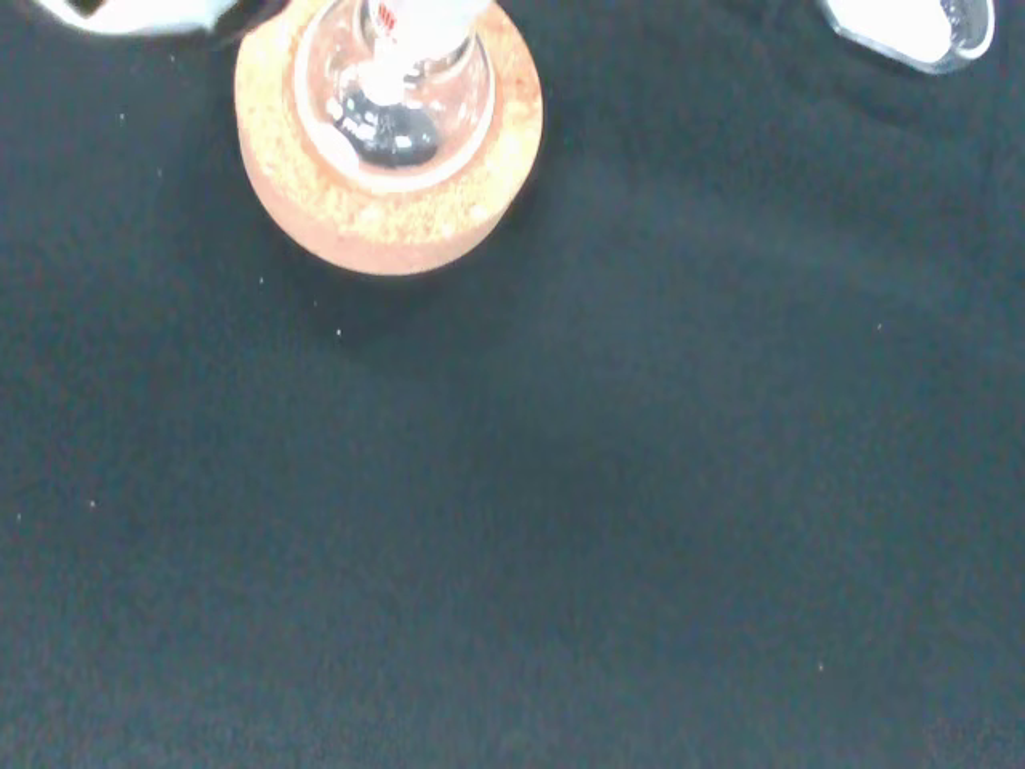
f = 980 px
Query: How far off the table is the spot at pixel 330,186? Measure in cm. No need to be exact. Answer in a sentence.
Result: The spot at pixel 330,186 is 3 cm above the table.
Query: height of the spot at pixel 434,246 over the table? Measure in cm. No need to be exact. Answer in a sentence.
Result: Relative to the table, the height of the spot at pixel 434,246 is 2 cm.
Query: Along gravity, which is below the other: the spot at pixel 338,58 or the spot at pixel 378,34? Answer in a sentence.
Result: Of the spot at pixel 338,58 and the spot at pixel 378,34, the spot at pixel 338,58 is lower.
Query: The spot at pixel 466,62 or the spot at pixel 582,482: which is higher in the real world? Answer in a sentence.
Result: The one that's higher is the spot at pixel 466,62.
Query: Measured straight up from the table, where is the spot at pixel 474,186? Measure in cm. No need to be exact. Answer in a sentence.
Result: The spot at pixel 474,186 is 3 cm above the table.
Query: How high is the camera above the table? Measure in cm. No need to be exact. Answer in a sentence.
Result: The camera is 27 cm above the table.
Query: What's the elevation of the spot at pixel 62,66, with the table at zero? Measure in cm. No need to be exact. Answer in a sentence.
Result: Measured up from the table, the spot at pixel 62,66 is at 0 cm.
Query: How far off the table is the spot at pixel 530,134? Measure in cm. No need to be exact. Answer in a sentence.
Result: The spot at pixel 530,134 is 3 cm above the table.
